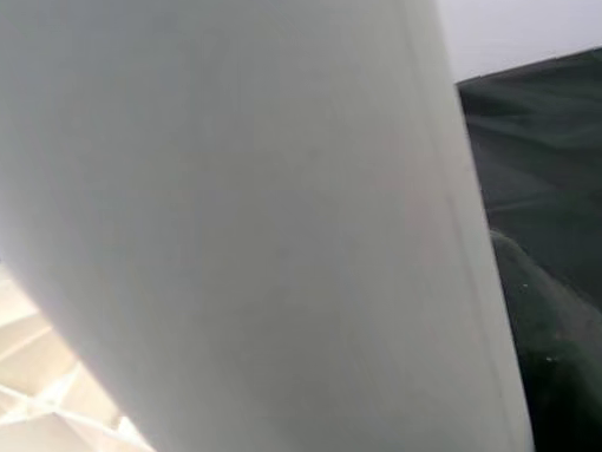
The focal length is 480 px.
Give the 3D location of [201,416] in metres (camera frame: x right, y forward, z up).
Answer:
(-0.013, 0.064, -0.025)

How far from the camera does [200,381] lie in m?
0.06

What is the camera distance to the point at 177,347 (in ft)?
0.19

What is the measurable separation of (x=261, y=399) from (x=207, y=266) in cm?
2.0

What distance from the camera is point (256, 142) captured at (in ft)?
0.17

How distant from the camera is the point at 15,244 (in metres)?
0.06

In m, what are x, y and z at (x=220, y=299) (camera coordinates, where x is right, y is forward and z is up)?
(-0.009, 0.055, -0.008)

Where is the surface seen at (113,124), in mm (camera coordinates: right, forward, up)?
(-19, 50, 10)

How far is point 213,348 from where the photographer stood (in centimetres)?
5.8

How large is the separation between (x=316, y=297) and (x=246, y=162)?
1.7 centimetres

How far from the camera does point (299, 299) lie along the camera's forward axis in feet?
0.18

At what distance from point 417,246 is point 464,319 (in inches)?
0.47

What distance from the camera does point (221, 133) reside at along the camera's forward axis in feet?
0.17

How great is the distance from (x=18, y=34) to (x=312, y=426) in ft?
0.18

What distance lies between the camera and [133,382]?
6.4cm

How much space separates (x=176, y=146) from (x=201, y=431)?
39 millimetres

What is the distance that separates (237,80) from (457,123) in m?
0.03

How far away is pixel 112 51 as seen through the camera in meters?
0.05
